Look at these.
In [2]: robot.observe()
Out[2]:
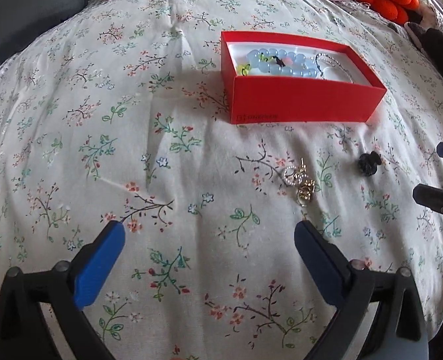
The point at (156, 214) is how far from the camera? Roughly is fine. 145 mm
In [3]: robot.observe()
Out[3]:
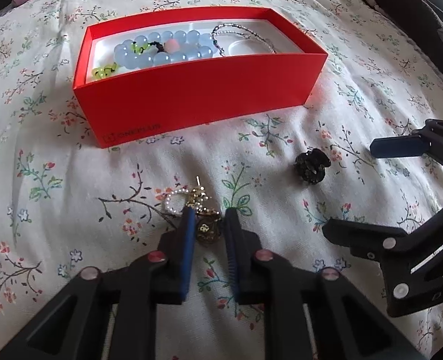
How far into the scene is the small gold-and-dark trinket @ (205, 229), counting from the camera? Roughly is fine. 124 mm
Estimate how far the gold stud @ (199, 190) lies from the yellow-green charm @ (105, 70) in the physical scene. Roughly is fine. 102 mm
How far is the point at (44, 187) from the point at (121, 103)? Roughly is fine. 79 mm
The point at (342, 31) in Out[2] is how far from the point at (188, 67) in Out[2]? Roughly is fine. 363 mm
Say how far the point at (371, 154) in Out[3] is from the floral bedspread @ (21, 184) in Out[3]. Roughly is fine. 283 mm
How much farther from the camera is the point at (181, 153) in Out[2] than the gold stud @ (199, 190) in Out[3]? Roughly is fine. 35 mm
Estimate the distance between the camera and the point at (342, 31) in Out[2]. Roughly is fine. 291 mm
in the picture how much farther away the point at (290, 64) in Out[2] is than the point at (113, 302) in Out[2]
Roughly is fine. 66 mm
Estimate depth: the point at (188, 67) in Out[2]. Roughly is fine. 219 mm
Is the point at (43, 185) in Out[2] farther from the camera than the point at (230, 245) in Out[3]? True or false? True
